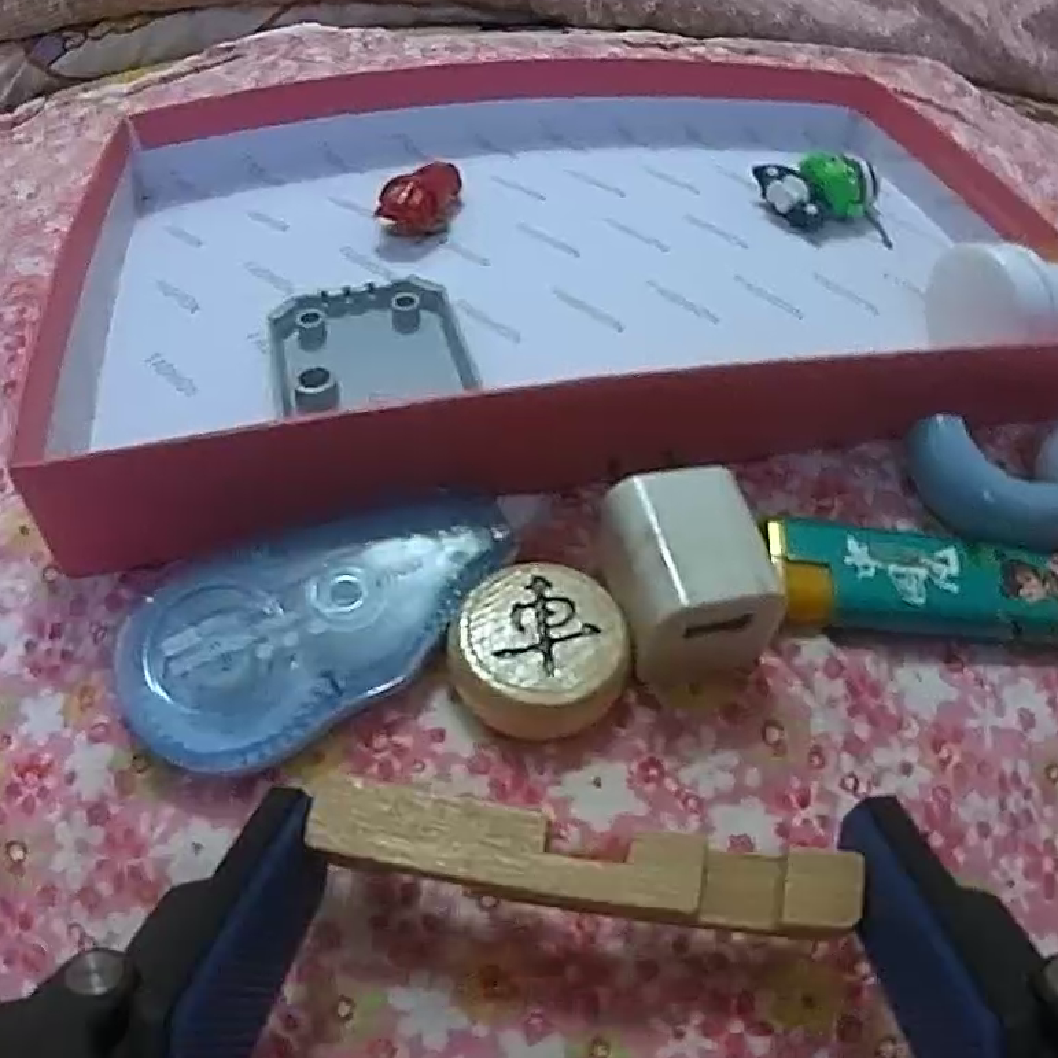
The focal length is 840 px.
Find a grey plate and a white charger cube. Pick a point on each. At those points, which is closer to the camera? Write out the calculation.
Grey plate: at (362, 345), depth: about 19.0 cm
White charger cube: at (693, 579), depth: about 13.6 cm
Compare the depths: 13.6 < 19.0
Closer: white charger cube
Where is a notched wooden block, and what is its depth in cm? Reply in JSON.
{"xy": [572, 873], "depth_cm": 10.5}
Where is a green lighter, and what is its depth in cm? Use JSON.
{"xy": [944, 585], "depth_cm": 15.8}
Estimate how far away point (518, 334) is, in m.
0.203
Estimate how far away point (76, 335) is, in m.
0.169
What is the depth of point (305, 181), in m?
0.247
